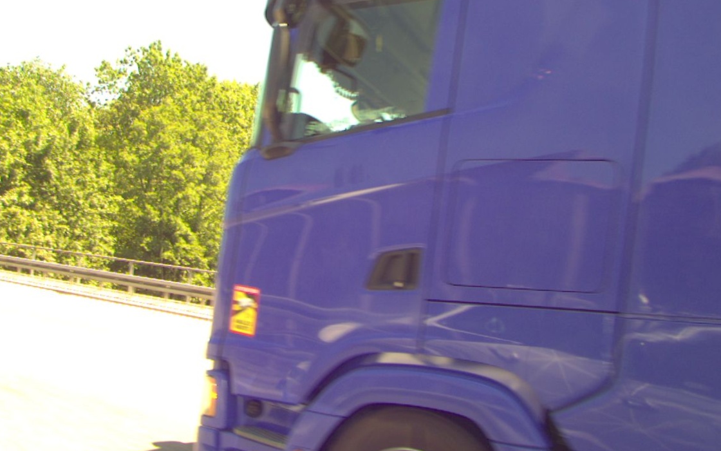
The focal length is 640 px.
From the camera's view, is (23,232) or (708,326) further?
(23,232)

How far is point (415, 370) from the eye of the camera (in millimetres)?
2875

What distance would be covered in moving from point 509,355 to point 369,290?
0.70m

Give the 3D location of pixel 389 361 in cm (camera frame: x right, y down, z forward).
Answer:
(13, 60, 291)

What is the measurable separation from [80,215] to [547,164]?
32.0 meters

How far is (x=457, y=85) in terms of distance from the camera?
2918 mm

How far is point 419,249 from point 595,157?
2.66 ft

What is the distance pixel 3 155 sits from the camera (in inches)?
1114

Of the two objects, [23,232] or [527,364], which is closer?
[527,364]

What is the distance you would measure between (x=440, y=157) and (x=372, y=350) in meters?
0.90

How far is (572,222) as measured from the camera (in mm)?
2648

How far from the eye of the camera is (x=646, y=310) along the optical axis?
2.50 m

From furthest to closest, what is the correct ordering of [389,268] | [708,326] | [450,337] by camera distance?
[389,268], [450,337], [708,326]

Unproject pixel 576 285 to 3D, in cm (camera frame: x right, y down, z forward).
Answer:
(86, 23, 265)

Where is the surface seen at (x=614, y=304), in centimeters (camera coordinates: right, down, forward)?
(97, 30, 254)

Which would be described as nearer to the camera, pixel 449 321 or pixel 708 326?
pixel 708 326

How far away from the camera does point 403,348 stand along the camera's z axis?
9.54 ft

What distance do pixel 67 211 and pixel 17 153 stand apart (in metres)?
3.45

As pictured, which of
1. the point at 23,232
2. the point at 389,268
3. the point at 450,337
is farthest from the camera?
the point at 23,232

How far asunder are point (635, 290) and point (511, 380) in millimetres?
582

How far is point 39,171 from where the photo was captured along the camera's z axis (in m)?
30.5

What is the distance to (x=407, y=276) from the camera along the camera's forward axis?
2947 mm

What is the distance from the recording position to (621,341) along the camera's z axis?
2496 mm
